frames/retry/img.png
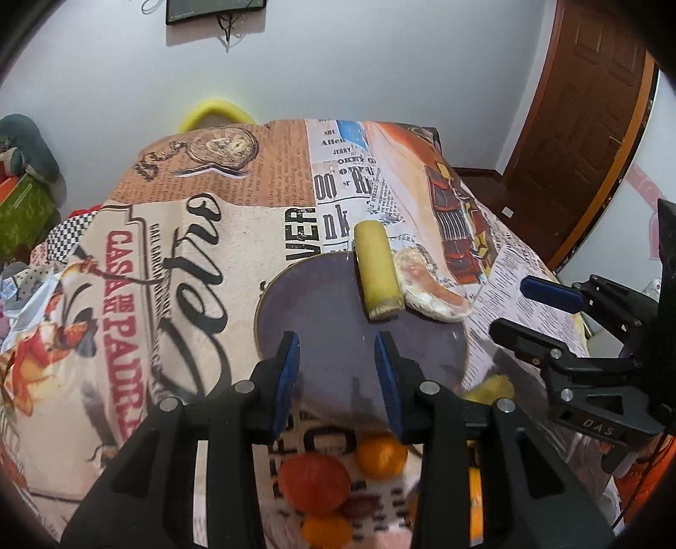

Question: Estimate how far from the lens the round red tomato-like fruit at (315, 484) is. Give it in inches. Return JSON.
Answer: {"answer_in": 4.7}

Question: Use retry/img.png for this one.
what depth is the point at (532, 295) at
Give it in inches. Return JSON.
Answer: {"answer_in": 6.2}

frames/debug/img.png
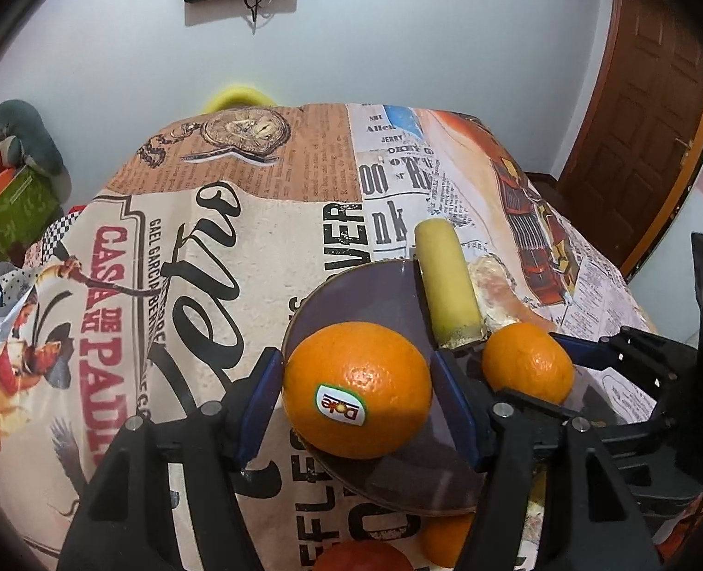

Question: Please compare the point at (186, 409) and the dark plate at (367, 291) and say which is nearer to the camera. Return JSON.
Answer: {"answer": "point at (186, 409)"}

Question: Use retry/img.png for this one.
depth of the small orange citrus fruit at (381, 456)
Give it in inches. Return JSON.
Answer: {"answer_in": 5.7}

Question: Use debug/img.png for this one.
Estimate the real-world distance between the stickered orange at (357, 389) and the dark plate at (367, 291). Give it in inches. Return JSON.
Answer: {"answer_in": 4.5}

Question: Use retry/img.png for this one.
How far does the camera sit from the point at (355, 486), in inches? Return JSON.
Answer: {"answer_in": 5.7}

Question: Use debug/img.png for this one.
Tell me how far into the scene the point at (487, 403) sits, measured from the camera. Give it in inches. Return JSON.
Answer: {"answer_in": 3.0}

